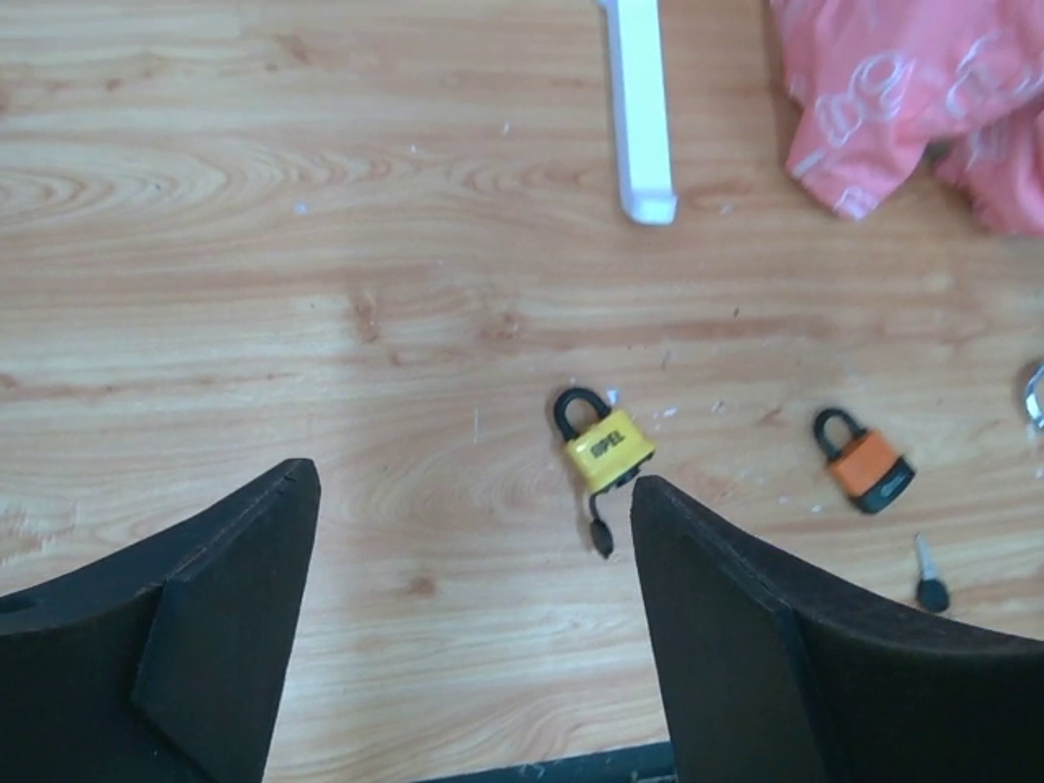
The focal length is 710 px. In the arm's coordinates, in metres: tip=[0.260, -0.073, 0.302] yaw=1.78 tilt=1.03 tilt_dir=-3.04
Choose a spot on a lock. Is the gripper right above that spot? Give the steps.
Lock: pixel (873, 473)
Going straight down, the gripper lands at: (396, 497)
Error right in the image ≈ 0.317 m
Error up in the image ≈ 0.021 m
Image right, in the arm's axes = (cos(yaw), sin(yaw)) = (cos(1.78), sin(1.78)) = (-0.208, 0.978)
Image up, in the arm's axes = (-sin(yaw), cos(yaw)) = (-0.978, -0.208)
Move = error right · image right + error up · image up = 0.317 · (-0.208, 0.978) + 0.021 · (-0.978, -0.208) = (-0.086, 0.306) m
Target = tip + move = (0.260, -0.073) + (-0.086, 0.306) = (0.174, 0.233) m
Length of the move = √((-0.086)² + 0.306²) = 0.318 m
Lined up (within 0.02 m)? 0.318 ≥ 0.02, so no
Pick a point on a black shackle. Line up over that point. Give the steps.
Black shackle: pixel (586, 395)
Going straight down, the gripper lands at: (396, 497)
Error right in the image ≈ 0.119 m
Error up in the image ≈ 0.067 m
Image right, in the arm's axes = (cos(yaw), sin(yaw)) = (cos(1.78), sin(1.78)) = (-0.208, 0.978)
Image up, in the arm's axes = (-sin(yaw), cos(yaw)) = (-0.978, -0.208)
Move = error right · image right + error up · image up = 0.119 · (-0.208, 0.978) + 0.067 · (-0.978, -0.208) = (-0.090, 0.102) m
Target = tip + move = (0.260, -0.073) + (-0.090, 0.102) = (0.170, 0.029) m
Length of the move = √((-0.090)² + 0.102²) = 0.136 m
Lined up before the move (within 0.02 m)? 0.136 ≥ 0.02, so no
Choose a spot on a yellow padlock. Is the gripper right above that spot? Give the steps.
Yellow padlock: pixel (609, 452)
Going straight down, the gripper lands at: (396, 497)
Error right in the image ≈ 0.128 m
Error up in the image ≈ 0.029 m
Image right, in the arm's axes = (cos(yaw), sin(yaw)) = (cos(1.78), sin(1.78)) = (-0.208, 0.978)
Image up, in the arm's axes = (-sin(yaw), cos(yaw)) = (-0.978, -0.208)
Move = error right · image right + error up · image up = 0.128 · (-0.208, 0.978) + 0.029 · (-0.978, -0.208) = (-0.055, 0.119) m
Target = tip + move = (0.260, -0.073) + (-0.055, 0.119) = (0.205, 0.046) m
Length of the move = √((-0.055)² + 0.119²) = 0.131 m
Lined up (within 0.02 m)? 0.131 ≥ 0.02, so no
